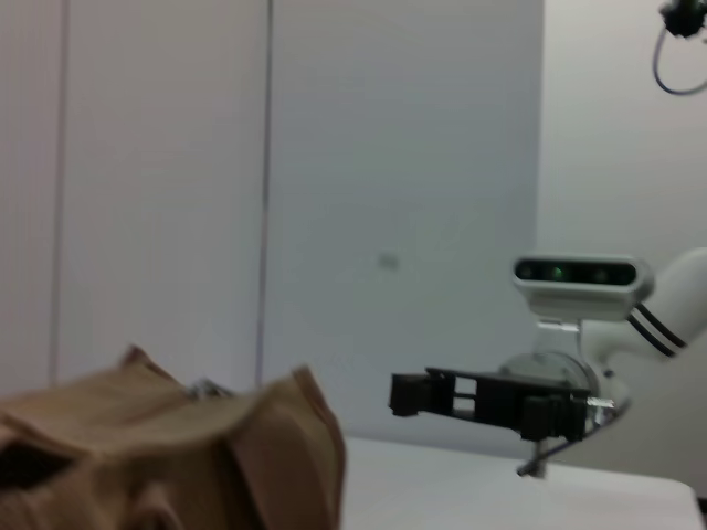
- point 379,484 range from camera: 83.4 centimetres
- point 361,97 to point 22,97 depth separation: 39.9 centimetres
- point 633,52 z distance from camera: 168.5 centimetres
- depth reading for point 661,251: 170.2 centimetres
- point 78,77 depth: 63.6 centimetres
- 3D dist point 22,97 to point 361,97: 50.8 centimetres
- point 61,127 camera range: 61.6 centimetres
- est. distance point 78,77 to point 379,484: 56.8 centimetres
